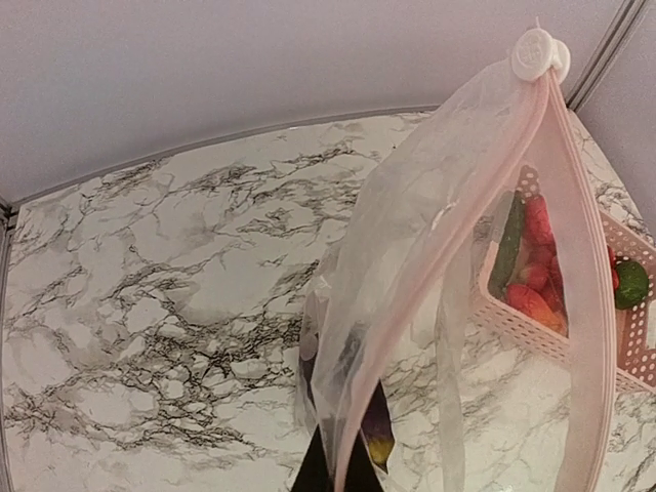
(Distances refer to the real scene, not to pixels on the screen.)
straight-line distance pixel (272,458) to pixel (190,301)	20.0 cm
straight-line distance pixel (501,249) to pixel (135,352)	45.3 cm
distance from camera to pixel (135,352)	35.0 cm
